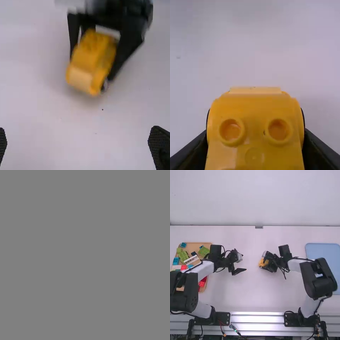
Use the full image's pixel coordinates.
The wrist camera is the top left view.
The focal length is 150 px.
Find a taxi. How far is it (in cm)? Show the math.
Pixel: (89, 58)
Edge pixels: (80, 90), (102, 32)
Size in the image = sqrt((102 - 80)^2 + (90 - 32)^2) = 62 px
True size: about 8.1 cm
Depth = focal length * true size / size in the image = 150 * 8.1 / 62 = 19.6 cm
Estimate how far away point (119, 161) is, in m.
0.186
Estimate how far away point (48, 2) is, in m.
0.413
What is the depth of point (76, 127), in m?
0.213
